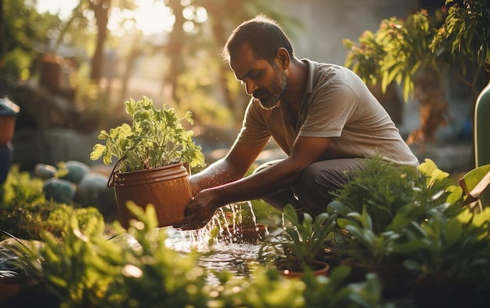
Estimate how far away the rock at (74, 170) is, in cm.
700.8
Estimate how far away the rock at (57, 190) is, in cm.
618.8
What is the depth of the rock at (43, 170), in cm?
717.6
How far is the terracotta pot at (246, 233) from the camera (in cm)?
411.7
